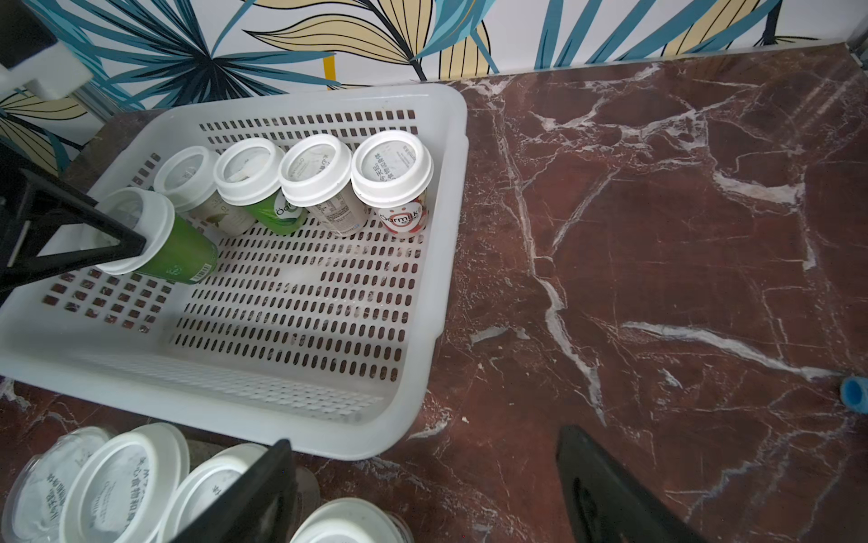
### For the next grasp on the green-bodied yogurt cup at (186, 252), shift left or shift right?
left

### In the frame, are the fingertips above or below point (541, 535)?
above

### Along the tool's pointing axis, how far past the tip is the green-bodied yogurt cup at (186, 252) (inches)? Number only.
7.6

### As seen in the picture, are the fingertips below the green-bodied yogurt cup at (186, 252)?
yes

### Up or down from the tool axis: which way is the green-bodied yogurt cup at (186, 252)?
down

